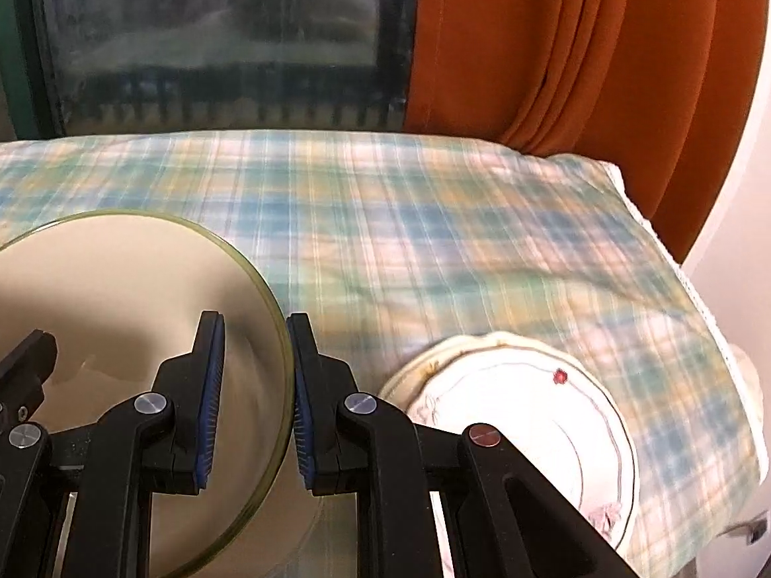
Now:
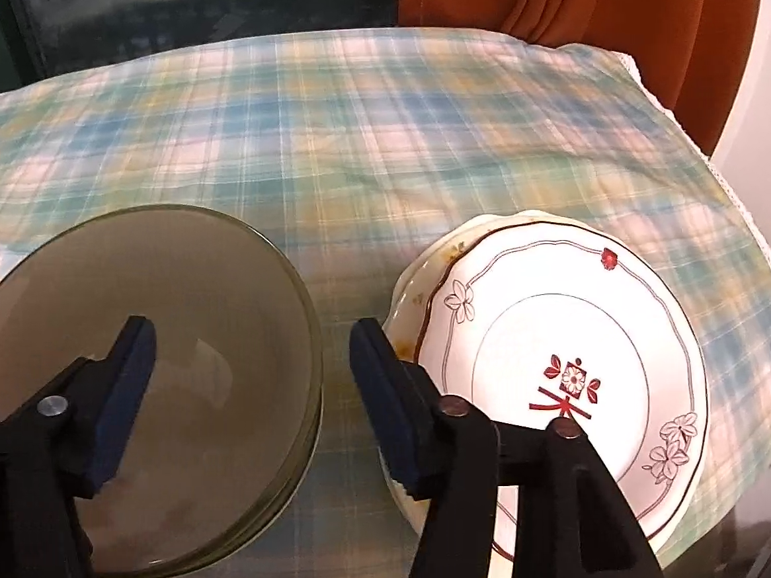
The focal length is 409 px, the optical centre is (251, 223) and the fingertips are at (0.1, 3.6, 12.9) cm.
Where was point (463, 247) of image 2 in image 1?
[437, 365]
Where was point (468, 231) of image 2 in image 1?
[443, 351]
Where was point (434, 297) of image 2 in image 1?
[410, 407]
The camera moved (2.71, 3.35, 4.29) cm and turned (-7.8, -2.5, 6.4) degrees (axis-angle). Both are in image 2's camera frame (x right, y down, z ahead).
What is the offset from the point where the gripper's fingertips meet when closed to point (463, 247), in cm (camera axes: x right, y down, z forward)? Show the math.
In image 1: (437, 365)
Lens distortion: too large to triangulate
Depth by eye ≈ 19.2 cm
Right of the camera ≈ 11.0 cm
Down from the camera ≈ 1.2 cm
From the fingertips = (right, down, depth) - fingertips = (11.0, 1.2, 19.2) - (0.1, 3.6, 12.9) = (10.9, -2.4, 6.3) cm
Between the fingers? no
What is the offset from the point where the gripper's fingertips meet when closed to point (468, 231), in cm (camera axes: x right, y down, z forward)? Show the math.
In image 1: (443, 351)
Lens distortion: too large to triangulate
Depth by eye ≈ 20.1 cm
Right of the camera ≈ 11.9 cm
Down from the camera ≈ 0.5 cm
From the fingertips = (right, down, depth) - fingertips = (11.9, 0.5, 20.1) - (0.1, 3.6, 12.9) = (11.8, -3.1, 7.2) cm
Between the fingers? no
